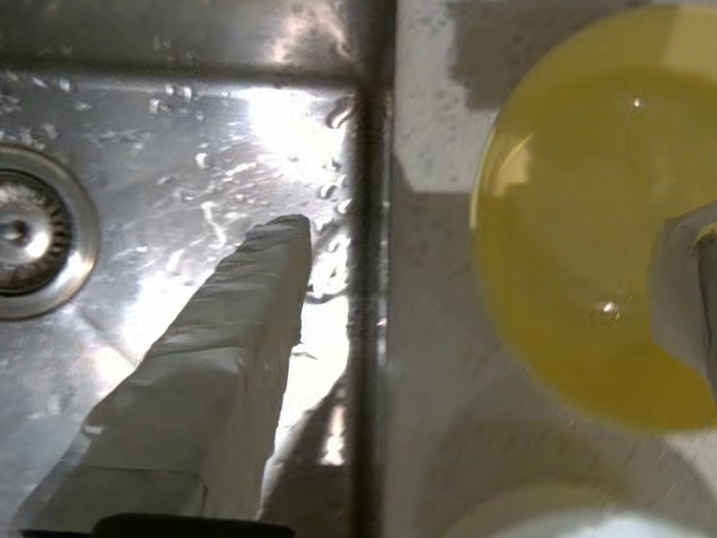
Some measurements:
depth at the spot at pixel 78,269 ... 17.4 inches.
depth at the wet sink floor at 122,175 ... 17.1 inches.
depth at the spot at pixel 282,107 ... 16.7 inches.
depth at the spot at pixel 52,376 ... 17.5 inches.
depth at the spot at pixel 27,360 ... 17.6 inches.
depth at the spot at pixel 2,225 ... 17.5 inches.
